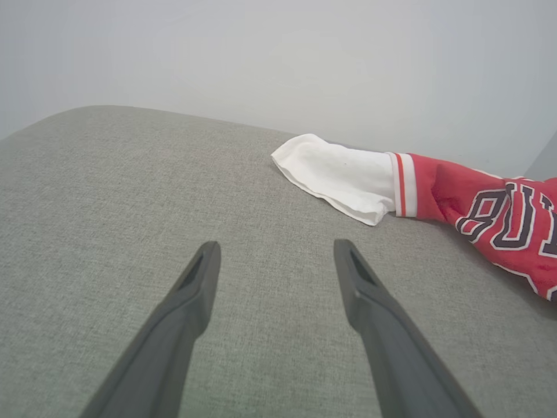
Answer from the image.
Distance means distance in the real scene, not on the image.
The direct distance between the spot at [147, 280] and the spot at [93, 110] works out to 0.336m.
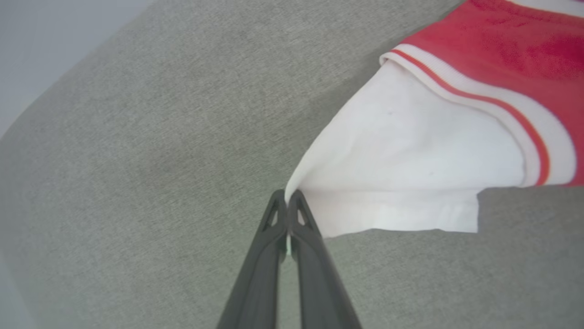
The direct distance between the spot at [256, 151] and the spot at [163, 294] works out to 0.153m.
